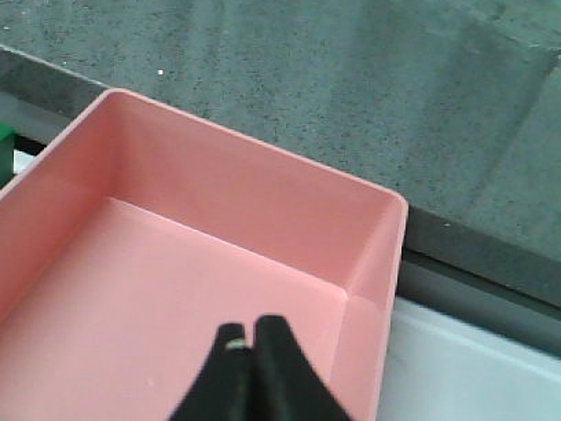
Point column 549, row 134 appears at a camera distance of 67 centimeters.
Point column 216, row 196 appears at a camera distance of 53 centimeters.
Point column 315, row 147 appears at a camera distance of 53 centimeters.
